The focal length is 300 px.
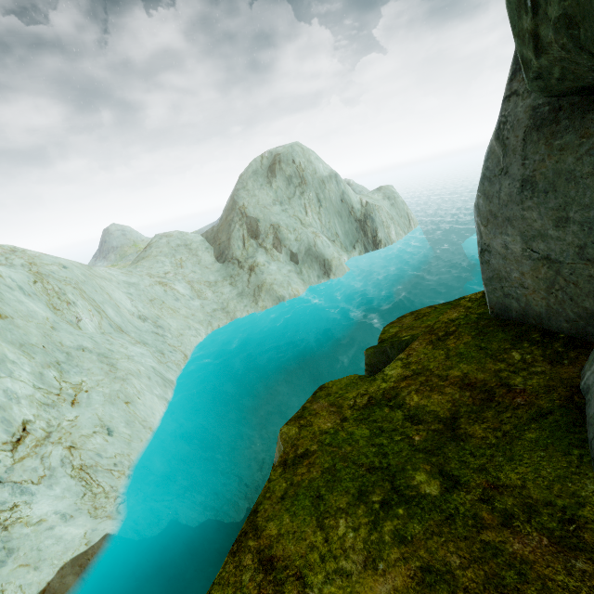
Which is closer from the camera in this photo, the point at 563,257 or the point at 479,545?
the point at 479,545

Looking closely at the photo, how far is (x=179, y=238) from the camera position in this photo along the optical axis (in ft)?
100.0

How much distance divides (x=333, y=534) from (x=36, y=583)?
37.1ft

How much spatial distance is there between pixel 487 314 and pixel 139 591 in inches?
525

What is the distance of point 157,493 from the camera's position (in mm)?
12008

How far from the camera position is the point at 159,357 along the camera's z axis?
18.4 metres

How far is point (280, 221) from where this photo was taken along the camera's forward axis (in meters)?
30.0

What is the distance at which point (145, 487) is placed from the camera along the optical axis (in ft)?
39.4

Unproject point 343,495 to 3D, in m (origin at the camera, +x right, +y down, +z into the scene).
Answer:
(0.47, 1.99, 2.98)

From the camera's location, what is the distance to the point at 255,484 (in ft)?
50.7

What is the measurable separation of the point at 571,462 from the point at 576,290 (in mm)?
1821

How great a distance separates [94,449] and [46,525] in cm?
276

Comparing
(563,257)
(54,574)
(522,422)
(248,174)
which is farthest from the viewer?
(248,174)

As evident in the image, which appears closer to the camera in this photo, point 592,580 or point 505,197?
point 592,580

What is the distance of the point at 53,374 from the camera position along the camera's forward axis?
12875mm

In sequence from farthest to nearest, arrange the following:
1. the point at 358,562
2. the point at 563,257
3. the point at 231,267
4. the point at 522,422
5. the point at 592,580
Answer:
the point at 231,267, the point at 563,257, the point at 522,422, the point at 358,562, the point at 592,580

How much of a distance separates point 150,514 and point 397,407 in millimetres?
11960

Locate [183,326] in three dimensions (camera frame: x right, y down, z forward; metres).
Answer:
(-8.60, 2.21, 22.47)

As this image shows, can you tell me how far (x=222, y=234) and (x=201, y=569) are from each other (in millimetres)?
25854

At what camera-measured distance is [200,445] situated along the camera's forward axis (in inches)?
622

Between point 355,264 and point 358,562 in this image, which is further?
point 355,264

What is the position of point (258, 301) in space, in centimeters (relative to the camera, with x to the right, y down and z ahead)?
(-333, 36, 2569)

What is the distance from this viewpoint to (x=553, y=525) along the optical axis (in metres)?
2.09
